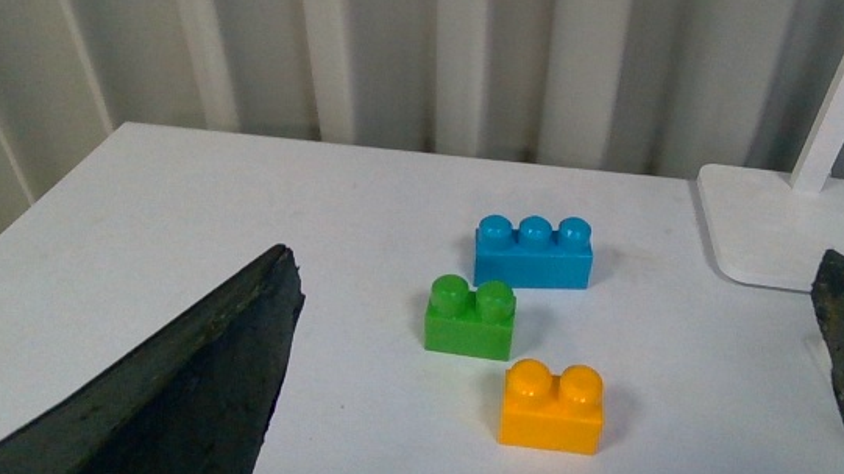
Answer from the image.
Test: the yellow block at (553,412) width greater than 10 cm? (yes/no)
No

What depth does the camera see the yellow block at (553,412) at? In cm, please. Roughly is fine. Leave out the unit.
38

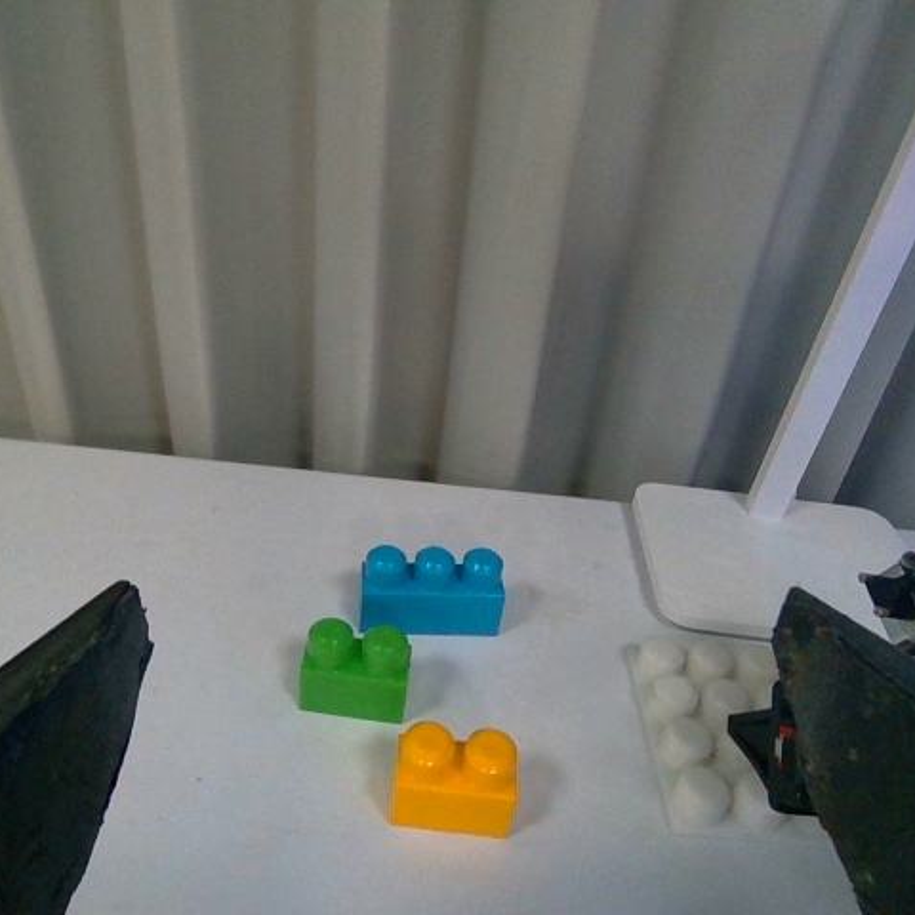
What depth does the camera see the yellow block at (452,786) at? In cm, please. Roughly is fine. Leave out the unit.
38

